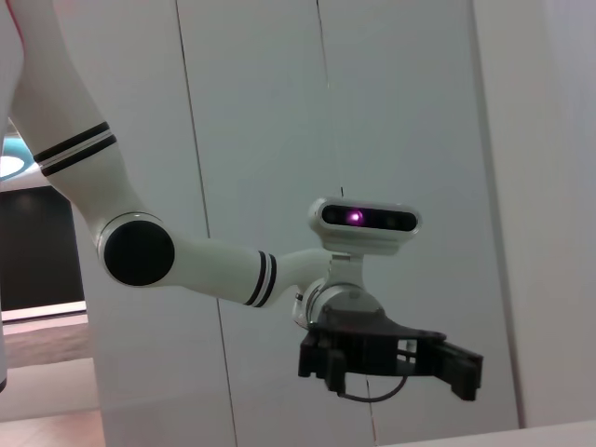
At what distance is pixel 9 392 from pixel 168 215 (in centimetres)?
221.0

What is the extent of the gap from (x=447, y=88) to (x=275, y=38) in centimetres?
45.5

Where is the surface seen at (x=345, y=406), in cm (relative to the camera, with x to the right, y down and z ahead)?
(10.7, 47.6, 148.6)

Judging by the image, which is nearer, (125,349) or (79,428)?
(125,349)

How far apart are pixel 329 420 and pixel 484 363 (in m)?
0.427

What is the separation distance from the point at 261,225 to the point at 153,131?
0.387 m

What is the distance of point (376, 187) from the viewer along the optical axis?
144.7 centimetres

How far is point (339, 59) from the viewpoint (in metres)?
1.438

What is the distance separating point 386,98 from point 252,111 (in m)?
0.350

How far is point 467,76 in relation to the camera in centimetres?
139.7

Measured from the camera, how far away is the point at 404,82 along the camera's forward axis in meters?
1.420

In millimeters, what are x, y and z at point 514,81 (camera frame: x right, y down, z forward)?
(428, -293, 1159)

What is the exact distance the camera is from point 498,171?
1.336m

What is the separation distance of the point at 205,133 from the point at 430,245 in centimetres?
66.1

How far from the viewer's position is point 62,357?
138.80 inches

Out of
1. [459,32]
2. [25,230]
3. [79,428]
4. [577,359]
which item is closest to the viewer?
[577,359]

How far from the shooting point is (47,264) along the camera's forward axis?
4.247 meters

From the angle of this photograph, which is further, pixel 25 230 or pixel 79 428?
pixel 25 230

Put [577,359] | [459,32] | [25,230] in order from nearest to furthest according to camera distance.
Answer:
[577,359] < [459,32] < [25,230]

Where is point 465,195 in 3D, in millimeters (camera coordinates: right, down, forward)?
(401, -76, 1413)

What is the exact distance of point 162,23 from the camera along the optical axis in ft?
4.889

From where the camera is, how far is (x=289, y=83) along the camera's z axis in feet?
4.806
